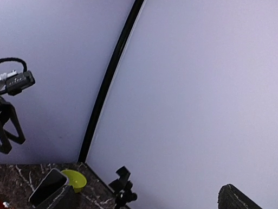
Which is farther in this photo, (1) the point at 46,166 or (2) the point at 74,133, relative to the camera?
(2) the point at 74,133

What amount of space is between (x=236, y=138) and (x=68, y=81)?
0.680 meters

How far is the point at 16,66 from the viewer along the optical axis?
57.2cm

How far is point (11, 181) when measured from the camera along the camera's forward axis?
1.727 feet

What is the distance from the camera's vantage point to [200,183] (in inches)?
21.18

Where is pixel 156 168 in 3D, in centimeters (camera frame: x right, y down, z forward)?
(6.3, 23.7, 65.4)

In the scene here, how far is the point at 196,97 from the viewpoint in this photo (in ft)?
1.951

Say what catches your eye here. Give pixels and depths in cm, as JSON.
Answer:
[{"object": "green bowl", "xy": [74, 179], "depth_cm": 69.0}]

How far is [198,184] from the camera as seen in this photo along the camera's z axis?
541 mm

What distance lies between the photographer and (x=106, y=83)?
88.3cm

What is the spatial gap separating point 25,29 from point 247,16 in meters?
0.774

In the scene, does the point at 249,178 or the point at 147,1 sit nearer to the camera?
the point at 249,178

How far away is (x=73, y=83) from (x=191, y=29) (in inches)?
21.17

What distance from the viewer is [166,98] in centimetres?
67.2

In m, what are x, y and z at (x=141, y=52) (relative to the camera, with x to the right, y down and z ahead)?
(0.011, -0.223, 0.786)

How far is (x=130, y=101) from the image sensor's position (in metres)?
0.786

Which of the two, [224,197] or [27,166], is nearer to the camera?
[224,197]

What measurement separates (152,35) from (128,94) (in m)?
0.276
